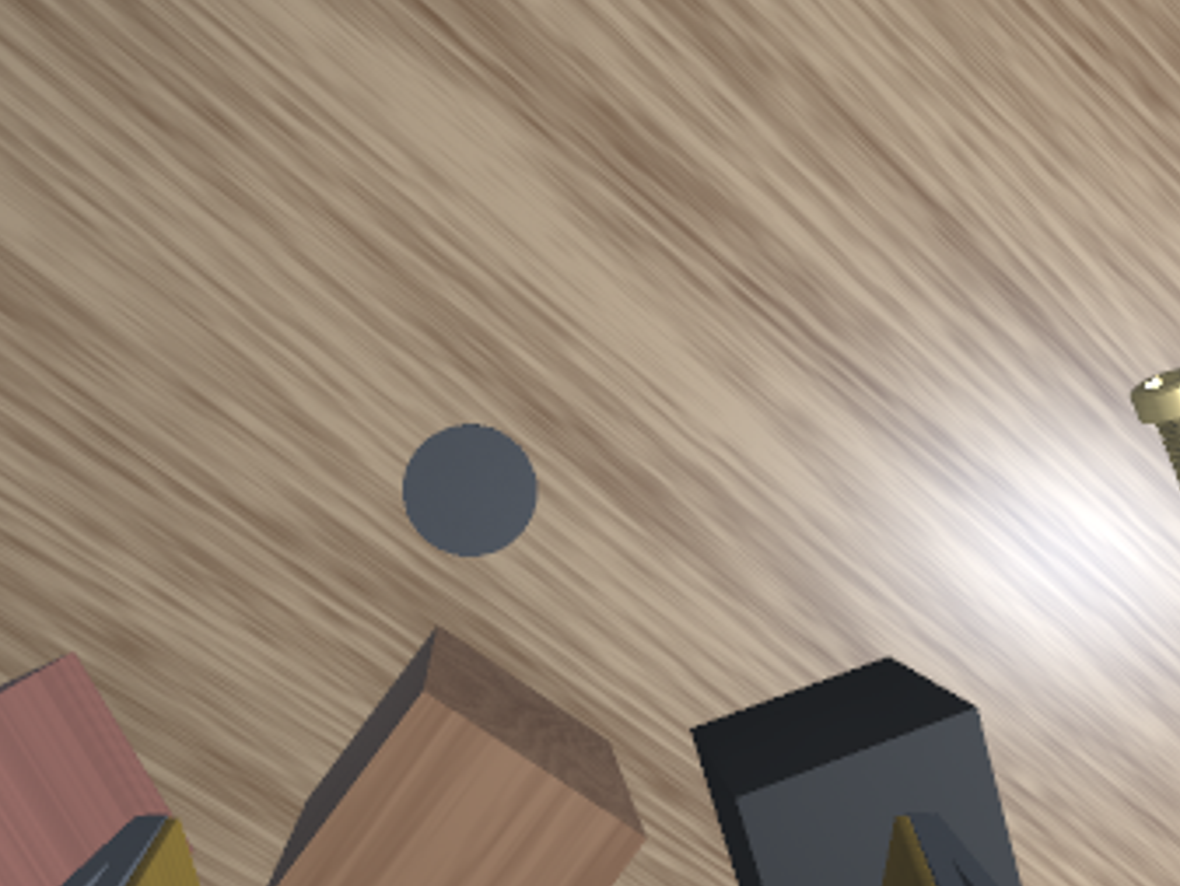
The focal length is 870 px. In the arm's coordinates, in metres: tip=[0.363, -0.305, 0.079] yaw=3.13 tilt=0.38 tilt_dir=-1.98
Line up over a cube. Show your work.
Cube: pixel (456, 845)
Going straight down, the gripper lands at: (536, 817)
Gap right in the picture: about -0.011 m
Gap up in the picture: about -0.003 m
Picture right, in the arm's axes = (cos(yaw), sin(yaw)) = (cos(3.13), sin(3.13)) = (-1.000, 0.012)
Picture up, in the arm's axes = (-sin(yaw), cos(yaw)) = (-0.012, -1.000)
Move = gap right * picture right + gap up * picture up = -0.011 * (-1.000, 0.012) + (-0.003) * (-0.012, -1.000) = (0.011, 0.003) m
New position = tip + move = (0.363, -0.305) + (0.011, 0.003) = (0.374, -0.302) m
Length of the move = sqrt(0.011^2 + 0.003^2) = 0.011 m
Lined up before the move (within 0.02 m)? 0.011 < 0.02, so yes
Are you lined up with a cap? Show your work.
Cap: pixel (470, 492)
Going straight down, the gripper lands at: (536, 817)
Gap right in the picture: about -0.009 m
Gap up in the picture: about 0.044 m
Picture right, in the arm's axes = (cos(yaw), sin(yaw)) = (cos(3.13), sin(3.13)) = (-1.000, 0.012)
Picture up, in the arm's axes = (-sin(yaw), cos(yaw)) = (-0.012, -1.000)
Move = gap right * picture right + gap up * picture up = -0.009 * (-1.000, 0.012) + 0.044 * (-0.012, -1.000) = (0.008, -0.044) m
New position = tip + move = (0.363, -0.305) + (0.008, -0.044) = (0.371, -0.349) m
Length of the move = sqrt(0.008^2 + (-0.044)^2) = 0.045 m
Lined up (within 0.02 m)? 0.045 >= 0.02, so no
